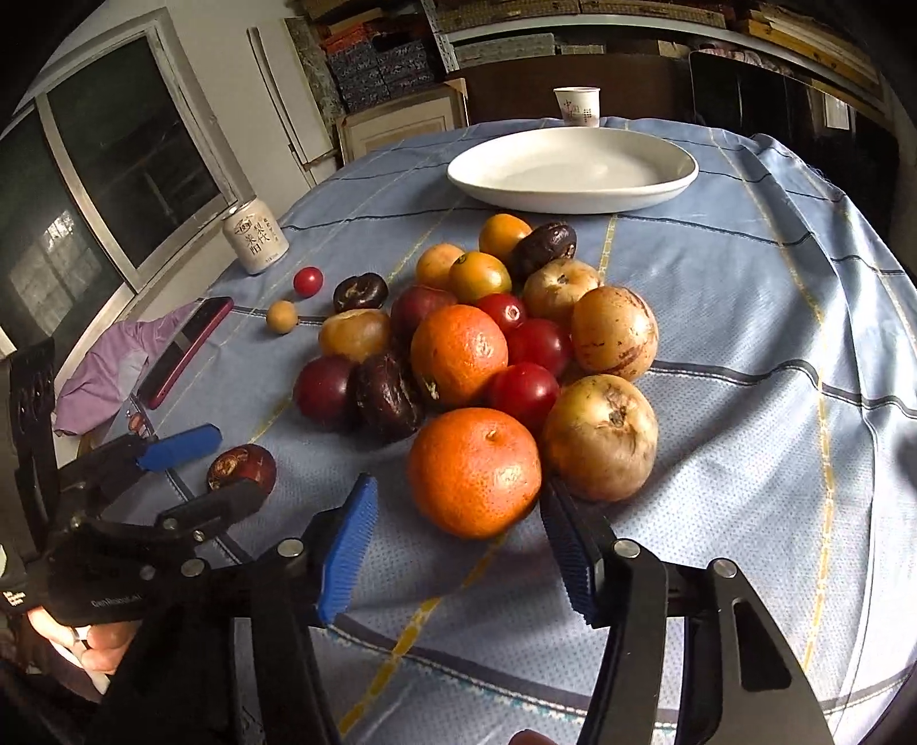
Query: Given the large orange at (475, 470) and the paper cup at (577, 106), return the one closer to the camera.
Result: It's the large orange.
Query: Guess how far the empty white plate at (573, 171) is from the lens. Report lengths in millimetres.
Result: About 316 millimetres.
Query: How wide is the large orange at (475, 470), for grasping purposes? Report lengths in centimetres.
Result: Probably around 4 centimetres.
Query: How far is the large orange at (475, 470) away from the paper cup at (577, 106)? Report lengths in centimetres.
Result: Roughly 55 centimetres in a straight line.
